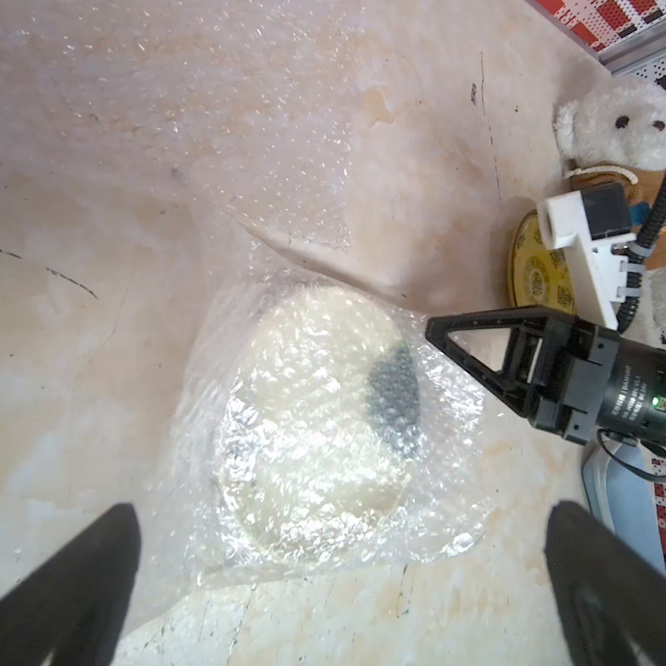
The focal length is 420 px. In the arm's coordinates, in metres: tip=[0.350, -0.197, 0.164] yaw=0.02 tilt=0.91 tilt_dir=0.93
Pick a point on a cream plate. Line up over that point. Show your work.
Cream plate: at (306, 411)
Going straight down, the gripper lands at: (158, 448)
Gap right in the image ~ 0.087 m
Gap up in the image ~ 0.013 m
Image right, in the arm's axes = (cos(yaw), sin(yaw)) = (cos(0.02), sin(0.02)) = (1.000, 0.020)
Image up, in the arm's axes = (-sin(yaw), cos(yaw)) = (-0.020, 1.000)
Move = gap right * image right + gap up * image up = 0.087 * (1.000, 0.020) + 0.013 * (-0.020, 1.000) = (0.087, 0.015) m
Target = tip + move = (0.350, -0.197) + (0.087, 0.015) = (0.437, -0.182) m
Length of the move = sqrt(0.087**2 + 0.015**2) = 0.088 m
Lined up already (within 0.02 m)? 0.088 >= 0.02, so no
